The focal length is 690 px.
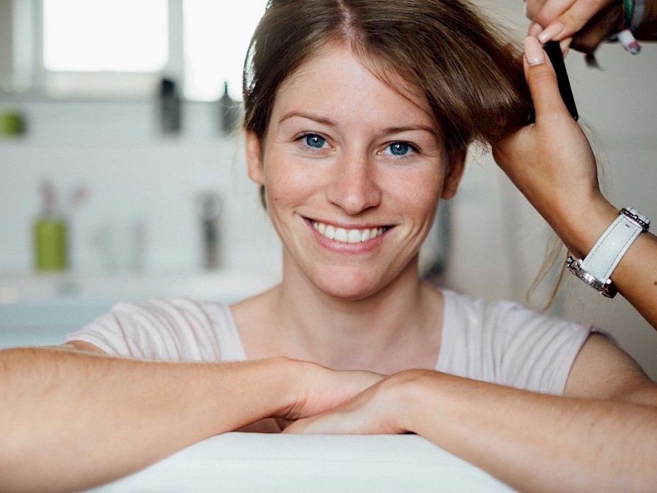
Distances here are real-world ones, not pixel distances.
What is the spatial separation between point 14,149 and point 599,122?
2086mm

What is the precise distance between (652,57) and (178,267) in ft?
6.12

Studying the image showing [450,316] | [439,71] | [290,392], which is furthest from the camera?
[450,316]

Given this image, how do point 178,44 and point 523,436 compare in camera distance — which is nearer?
point 523,436

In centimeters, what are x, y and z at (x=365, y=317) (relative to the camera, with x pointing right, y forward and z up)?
(7, 132, -13)

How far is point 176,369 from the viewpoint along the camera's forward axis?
2.94ft

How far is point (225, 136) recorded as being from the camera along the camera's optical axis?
8.32ft

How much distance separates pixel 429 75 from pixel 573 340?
52 centimetres

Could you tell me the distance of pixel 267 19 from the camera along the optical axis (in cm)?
127

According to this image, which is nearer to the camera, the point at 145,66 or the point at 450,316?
the point at 450,316

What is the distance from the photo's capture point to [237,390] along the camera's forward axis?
0.90 m

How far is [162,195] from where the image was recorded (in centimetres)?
255

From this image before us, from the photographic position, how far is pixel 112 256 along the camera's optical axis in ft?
8.36

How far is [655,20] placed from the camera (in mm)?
1188

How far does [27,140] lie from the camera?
252 centimetres

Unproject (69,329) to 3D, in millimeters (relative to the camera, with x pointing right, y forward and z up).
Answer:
(-817, 2202, -260)

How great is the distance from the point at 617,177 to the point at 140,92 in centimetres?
176

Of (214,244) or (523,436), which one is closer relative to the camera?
(523,436)

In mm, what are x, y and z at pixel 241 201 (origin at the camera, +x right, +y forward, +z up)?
(-315, 2518, 162)

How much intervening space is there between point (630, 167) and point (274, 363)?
1.91 meters

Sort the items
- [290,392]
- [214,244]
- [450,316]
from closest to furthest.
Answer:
[290,392], [450,316], [214,244]

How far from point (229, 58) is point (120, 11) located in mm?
421

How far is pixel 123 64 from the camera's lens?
8.46 feet
